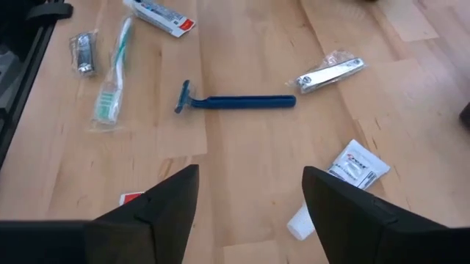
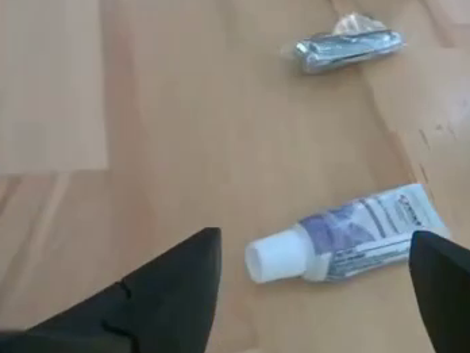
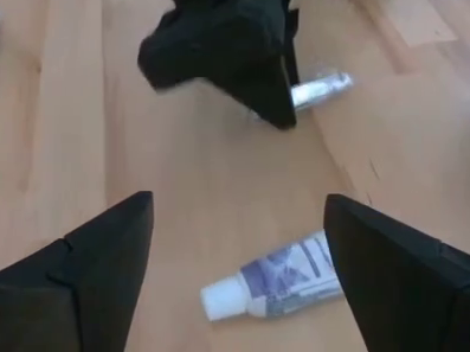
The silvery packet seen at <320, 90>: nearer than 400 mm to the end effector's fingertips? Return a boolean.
true
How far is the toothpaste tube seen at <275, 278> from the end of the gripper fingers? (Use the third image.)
about 82 mm
